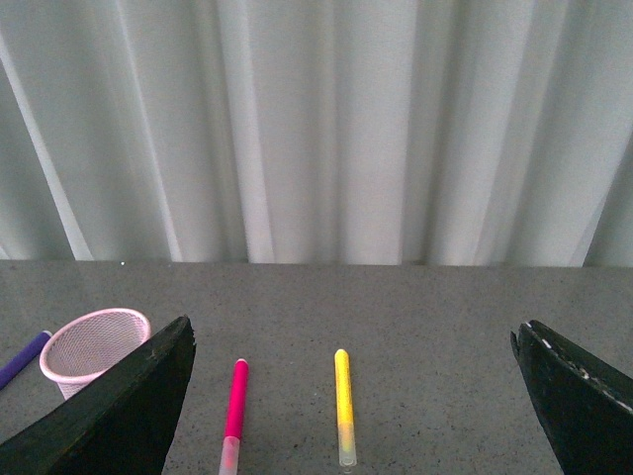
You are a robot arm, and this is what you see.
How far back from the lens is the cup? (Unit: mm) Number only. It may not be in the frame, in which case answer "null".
359
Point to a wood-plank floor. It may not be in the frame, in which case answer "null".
null
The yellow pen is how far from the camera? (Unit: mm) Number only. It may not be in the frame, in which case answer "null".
399
